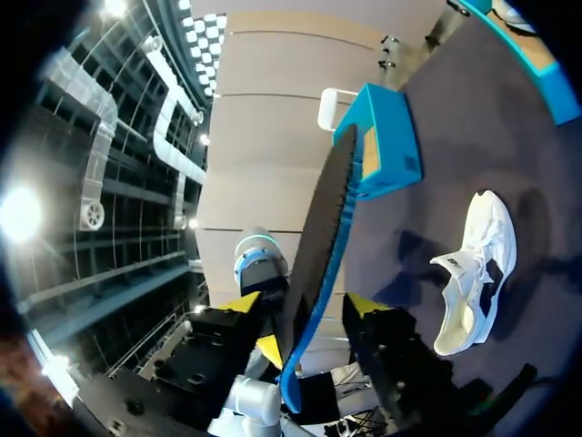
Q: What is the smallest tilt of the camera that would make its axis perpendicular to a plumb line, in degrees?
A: 5
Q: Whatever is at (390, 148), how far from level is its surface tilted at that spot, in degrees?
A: 89
